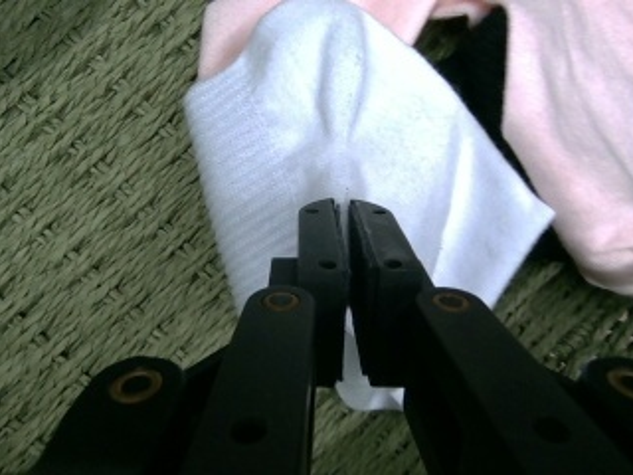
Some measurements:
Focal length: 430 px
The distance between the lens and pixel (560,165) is 131 millimetres.
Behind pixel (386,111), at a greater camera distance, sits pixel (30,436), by 30 millimetres.
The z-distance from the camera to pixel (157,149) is 147 millimetres.
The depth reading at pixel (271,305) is 76 millimetres.
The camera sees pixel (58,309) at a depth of 144 millimetres.
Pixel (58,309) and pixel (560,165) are 169 millimetres apart.
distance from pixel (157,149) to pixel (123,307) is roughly 56 millimetres
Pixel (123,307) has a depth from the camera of 148 millimetres.
